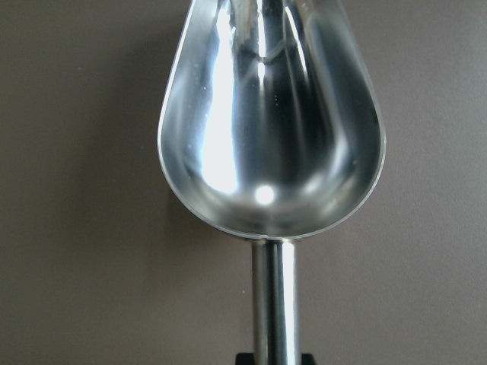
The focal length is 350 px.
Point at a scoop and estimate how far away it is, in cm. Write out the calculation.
Location: (298, 169)
Endpoints: (168, 182), (376, 182)
Size in the image = 376 - 168 = 208 px
True size: about 8.6 cm
Depth = focal length * true size / size in the image = 350 * 8.6 / 208 = 14.5 cm
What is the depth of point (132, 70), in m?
0.204
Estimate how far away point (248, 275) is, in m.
0.188
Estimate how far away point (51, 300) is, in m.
0.188
